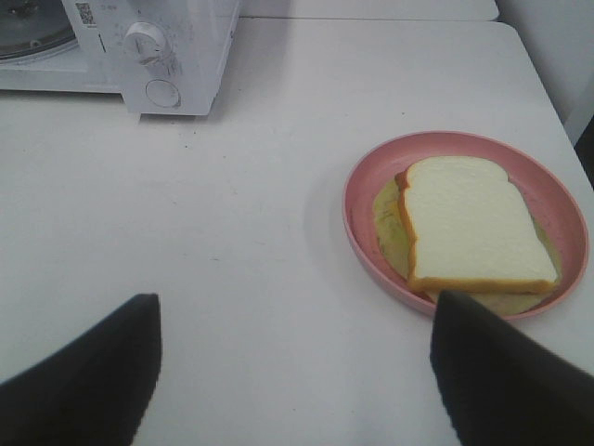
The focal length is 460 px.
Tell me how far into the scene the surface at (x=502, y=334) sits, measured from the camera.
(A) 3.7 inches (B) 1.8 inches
A
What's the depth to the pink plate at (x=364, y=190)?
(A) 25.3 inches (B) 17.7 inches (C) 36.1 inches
B
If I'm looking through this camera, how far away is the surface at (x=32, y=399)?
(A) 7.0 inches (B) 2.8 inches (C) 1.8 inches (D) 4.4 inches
B
